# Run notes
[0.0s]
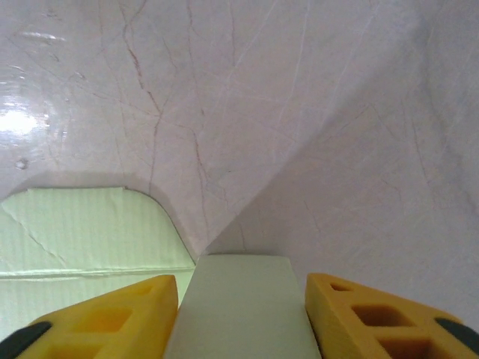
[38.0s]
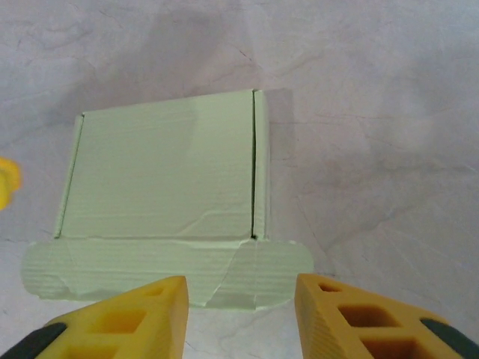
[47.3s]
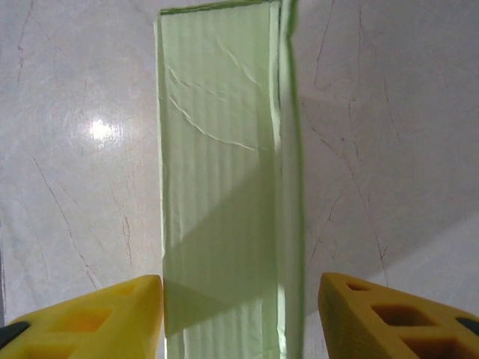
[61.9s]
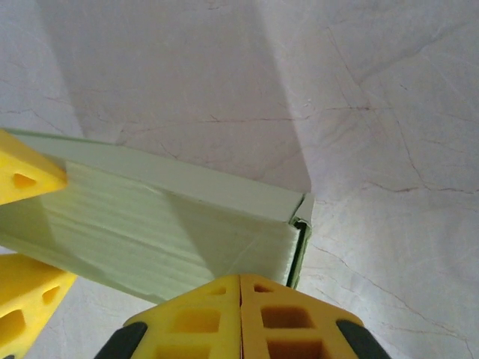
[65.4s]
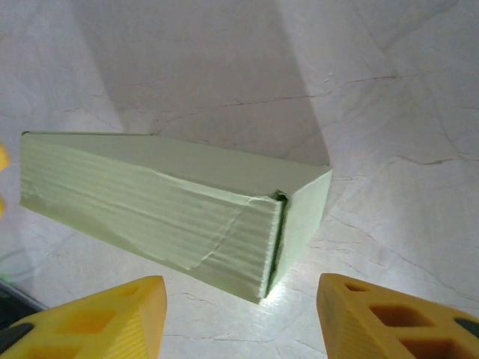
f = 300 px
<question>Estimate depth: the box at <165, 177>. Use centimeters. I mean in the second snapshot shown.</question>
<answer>19.8</answer>
